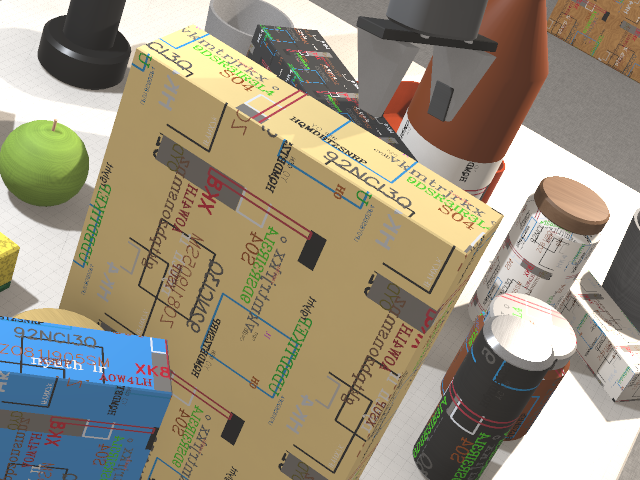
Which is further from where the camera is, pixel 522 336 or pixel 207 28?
pixel 207 28

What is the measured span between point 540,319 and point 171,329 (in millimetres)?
341

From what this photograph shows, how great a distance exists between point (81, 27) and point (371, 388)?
0.594 m

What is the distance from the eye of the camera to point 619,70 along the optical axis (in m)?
3.432

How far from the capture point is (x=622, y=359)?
1011mm

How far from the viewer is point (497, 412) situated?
81.3 centimetres

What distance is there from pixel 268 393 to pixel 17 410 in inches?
5.87

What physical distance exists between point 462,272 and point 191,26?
0.204 meters

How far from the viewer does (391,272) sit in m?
0.593

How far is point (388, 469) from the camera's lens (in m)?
0.859

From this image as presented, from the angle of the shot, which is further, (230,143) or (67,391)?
(230,143)

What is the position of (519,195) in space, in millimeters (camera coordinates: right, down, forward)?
(210, -47, 1250)

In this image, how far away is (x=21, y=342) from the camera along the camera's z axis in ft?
1.880

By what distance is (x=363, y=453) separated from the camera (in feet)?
2.188

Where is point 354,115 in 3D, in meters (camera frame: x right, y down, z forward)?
(0.027, -0.099, 0.942)

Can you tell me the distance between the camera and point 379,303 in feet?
1.982

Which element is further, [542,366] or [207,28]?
[207,28]
